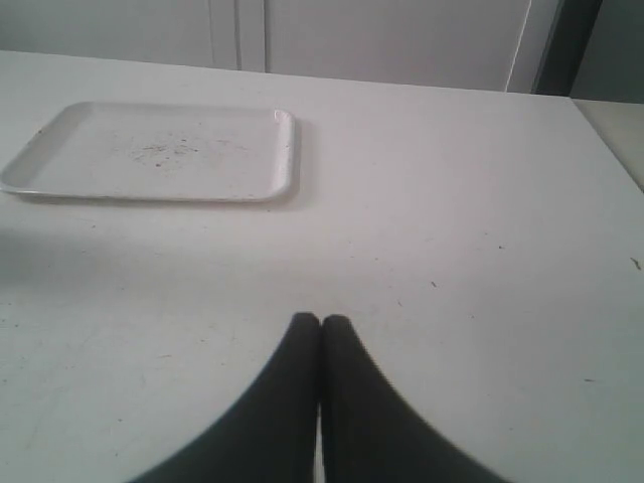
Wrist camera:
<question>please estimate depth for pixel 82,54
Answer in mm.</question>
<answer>Approximately 1199 mm</answer>
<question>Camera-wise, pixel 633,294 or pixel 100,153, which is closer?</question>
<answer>Pixel 633,294</answer>
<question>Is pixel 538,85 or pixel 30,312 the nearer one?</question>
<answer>Pixel 30,312</answer>
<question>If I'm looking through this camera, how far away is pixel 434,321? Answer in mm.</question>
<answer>Approximately 336 mm</answer>
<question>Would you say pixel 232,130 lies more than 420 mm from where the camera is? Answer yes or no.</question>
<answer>Yes</answer>
